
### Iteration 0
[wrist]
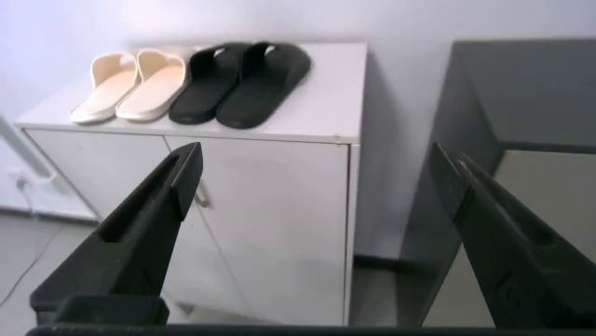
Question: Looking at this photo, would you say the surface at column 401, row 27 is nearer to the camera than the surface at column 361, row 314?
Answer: Yes.

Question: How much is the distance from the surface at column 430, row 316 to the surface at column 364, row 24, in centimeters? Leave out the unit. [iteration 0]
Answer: 68.4

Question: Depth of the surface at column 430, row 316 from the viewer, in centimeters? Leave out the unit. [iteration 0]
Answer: 72.8


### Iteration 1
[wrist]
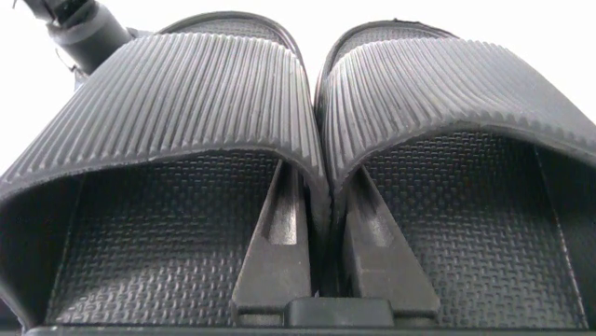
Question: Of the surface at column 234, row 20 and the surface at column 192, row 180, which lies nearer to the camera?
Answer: surface at column 192, row 180

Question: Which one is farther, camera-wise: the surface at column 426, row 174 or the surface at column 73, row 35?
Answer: surface at column 73, row 35

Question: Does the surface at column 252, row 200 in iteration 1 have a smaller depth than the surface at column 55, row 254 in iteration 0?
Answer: Yes.

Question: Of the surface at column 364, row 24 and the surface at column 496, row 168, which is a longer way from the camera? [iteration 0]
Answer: surface at column 364, row 24

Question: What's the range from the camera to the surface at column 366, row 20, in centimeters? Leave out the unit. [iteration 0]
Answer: 60.5

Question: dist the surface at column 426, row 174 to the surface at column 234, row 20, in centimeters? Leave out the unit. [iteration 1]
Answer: 12.2

